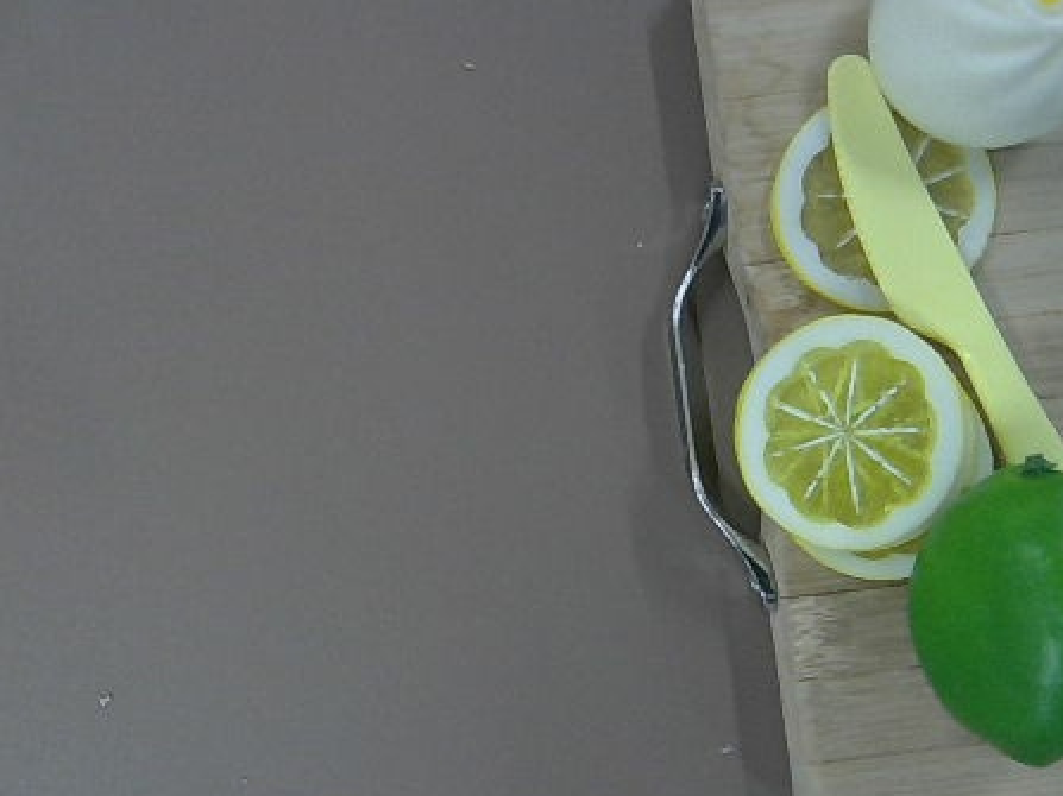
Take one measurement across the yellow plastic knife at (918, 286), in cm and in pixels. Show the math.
Real size ~ 2.1 cm
Edges: (890, 301), (964, 263)
Apparent size = sqrt((964 - 890)**2 + (301 - 263)**2) = 83 px
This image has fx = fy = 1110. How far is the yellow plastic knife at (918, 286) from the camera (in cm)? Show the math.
Depth = focal length * real size / apparent size = 1110 * 2.1 / 83 = 28.1 cm
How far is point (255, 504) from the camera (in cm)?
30.8
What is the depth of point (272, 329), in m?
0.31
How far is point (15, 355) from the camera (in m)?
0.31
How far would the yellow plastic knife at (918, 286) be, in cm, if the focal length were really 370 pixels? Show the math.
Depth = focal length * real size / apparent size = 370 * 2.1 / 83 = 9.4 cm
